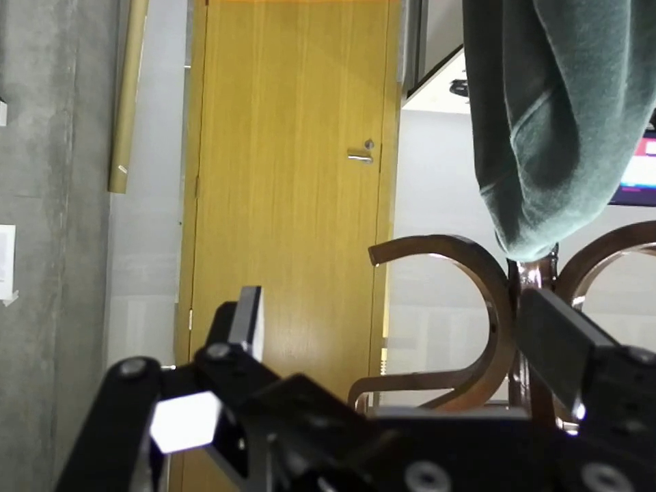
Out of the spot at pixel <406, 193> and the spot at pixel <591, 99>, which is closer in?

The spot at pixel <591, 99>.

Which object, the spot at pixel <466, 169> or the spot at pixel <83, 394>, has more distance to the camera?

The spot at pixel <466, 169>.

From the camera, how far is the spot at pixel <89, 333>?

2.13 m.

